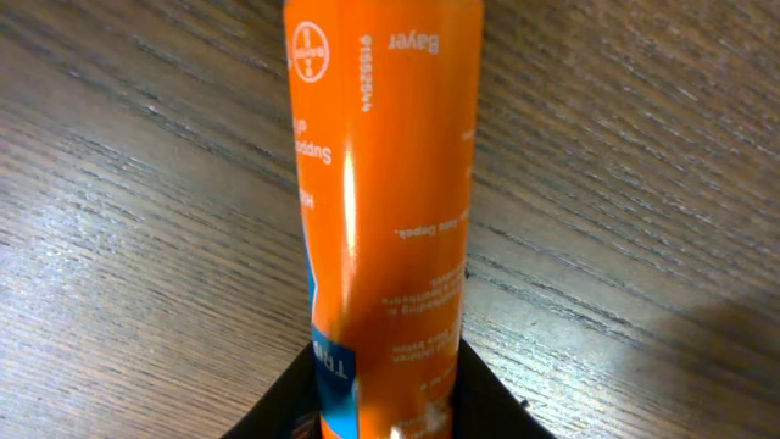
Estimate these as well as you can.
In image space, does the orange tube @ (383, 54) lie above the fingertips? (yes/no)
yes
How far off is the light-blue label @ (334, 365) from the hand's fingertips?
1.1in
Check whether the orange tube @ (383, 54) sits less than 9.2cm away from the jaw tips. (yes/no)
yes
